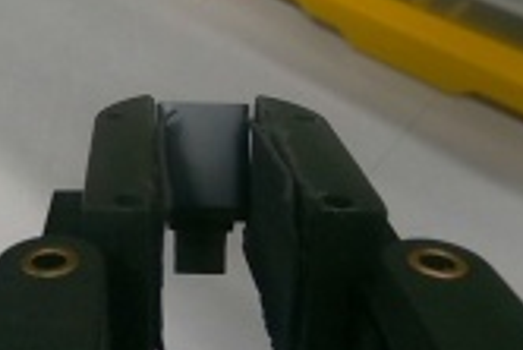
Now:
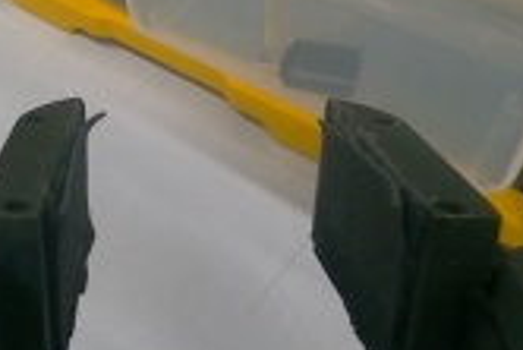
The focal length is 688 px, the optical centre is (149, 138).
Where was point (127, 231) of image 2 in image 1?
hidden
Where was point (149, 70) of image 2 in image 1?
out of view
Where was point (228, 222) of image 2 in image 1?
hidden
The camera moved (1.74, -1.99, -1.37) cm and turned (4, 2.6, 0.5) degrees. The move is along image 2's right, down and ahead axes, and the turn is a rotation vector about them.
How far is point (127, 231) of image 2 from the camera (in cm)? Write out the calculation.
Match in image 1: hidden, so can't triangulate
Depth by eye ≈ 30.7 cm
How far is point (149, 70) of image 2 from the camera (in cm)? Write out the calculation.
Match in image 1: out of view, so can't triangulate
Depth by eye ≈ 37.2 cm
